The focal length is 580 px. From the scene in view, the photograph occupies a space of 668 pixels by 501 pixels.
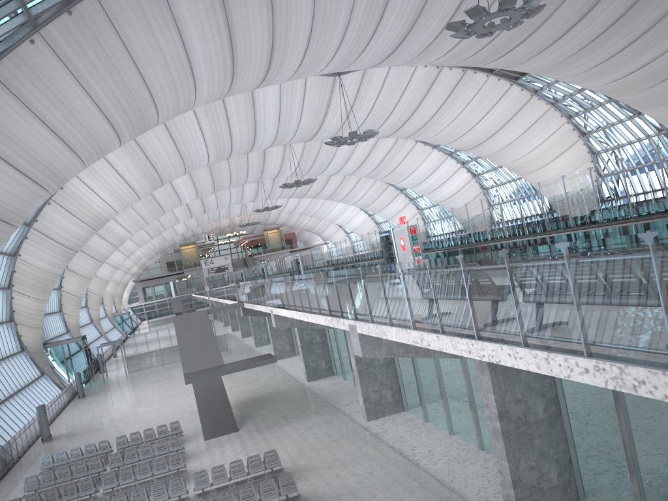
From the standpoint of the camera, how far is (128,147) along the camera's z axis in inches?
1546

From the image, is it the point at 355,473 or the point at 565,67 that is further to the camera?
the point at 565,67

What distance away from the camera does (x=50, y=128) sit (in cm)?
2348

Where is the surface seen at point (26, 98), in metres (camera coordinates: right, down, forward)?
(-11.59, -5.74, 21.80)

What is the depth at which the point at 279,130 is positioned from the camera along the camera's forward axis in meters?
46.1

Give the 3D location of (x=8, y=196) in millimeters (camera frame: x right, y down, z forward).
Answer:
(-13704, -2263, 24330)

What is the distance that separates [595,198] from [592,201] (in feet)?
0.59

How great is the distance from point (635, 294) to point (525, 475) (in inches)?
372

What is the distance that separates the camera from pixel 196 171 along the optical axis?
59.1 m

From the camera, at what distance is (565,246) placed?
17.1 feet

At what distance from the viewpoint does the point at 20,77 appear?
21.1 meters

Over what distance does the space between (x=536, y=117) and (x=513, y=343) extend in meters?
47.5

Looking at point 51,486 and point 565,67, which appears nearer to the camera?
point 51,486

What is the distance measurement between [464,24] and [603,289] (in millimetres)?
20332

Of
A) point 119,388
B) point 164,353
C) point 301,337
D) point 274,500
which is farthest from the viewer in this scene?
point 164,353

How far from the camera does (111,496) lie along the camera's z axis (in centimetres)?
1866

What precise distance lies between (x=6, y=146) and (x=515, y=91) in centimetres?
3809

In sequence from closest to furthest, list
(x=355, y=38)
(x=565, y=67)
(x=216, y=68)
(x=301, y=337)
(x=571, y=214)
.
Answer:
(x=571, y=214)
(x=216, y=68)
(x=355, y=38)
(x=301, y=337)
(x=565, y=67)

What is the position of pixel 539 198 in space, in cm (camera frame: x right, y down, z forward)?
(543, -137, 1531)

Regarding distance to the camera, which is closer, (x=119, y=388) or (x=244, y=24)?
(x=244, y=24)

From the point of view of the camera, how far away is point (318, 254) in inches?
1496

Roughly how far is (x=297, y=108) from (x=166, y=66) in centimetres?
1992

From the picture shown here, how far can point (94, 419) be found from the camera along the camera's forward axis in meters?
32.8
